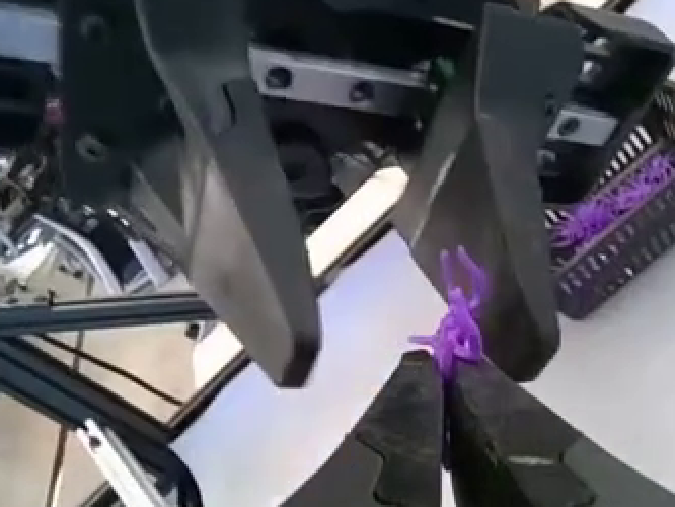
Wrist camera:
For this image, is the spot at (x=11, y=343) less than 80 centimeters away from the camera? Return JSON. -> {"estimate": true}
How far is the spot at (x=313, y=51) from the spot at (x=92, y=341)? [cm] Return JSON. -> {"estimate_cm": 48.4}
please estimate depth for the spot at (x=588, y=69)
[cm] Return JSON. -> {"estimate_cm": 16.3}
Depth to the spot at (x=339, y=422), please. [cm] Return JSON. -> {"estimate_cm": 49.0}
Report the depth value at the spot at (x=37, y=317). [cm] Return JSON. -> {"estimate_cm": 51.4}
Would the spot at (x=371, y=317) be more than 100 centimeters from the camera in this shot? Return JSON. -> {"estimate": false}
